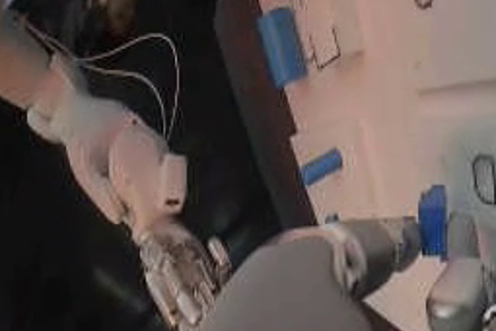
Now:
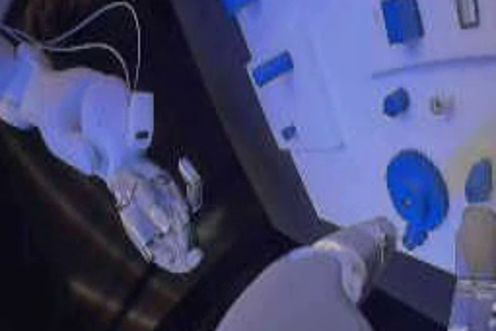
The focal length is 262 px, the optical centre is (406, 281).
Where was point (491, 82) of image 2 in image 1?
out of view
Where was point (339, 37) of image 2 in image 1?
[397, 161]
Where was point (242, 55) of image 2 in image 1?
[287, 129]
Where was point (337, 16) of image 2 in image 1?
[397, 139]
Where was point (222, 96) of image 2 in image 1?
[263, 148]
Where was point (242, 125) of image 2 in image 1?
[281, 183]
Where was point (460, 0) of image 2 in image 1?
out of view
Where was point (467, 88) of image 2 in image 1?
out of view
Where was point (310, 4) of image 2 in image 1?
[366, 112]
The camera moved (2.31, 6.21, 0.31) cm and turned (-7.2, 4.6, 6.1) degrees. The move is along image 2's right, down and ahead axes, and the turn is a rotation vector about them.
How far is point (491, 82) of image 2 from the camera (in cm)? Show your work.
In image 1: out of view, so can't triangulate
Depth ≈ 12.8 cm
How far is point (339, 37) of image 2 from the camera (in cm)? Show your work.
In image 1: (397, 161)
Lens distortion: too large to triangulate
Depth ≈ 16.7 cm
